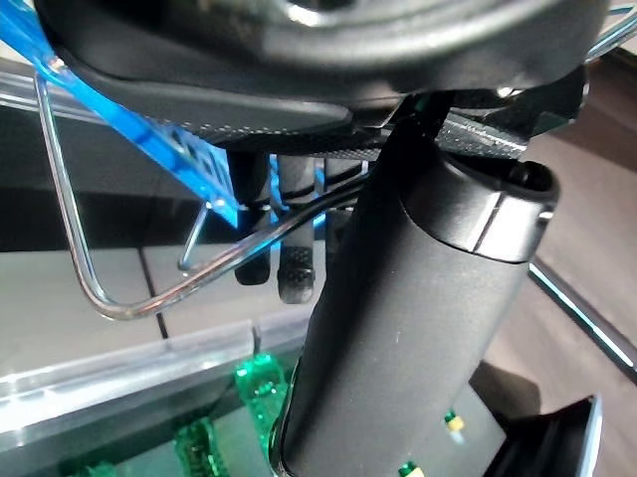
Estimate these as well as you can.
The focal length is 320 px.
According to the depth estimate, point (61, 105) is 43.9 cm from the camera.
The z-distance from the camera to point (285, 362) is 44.1 cm.
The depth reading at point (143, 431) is 40.5 cm.
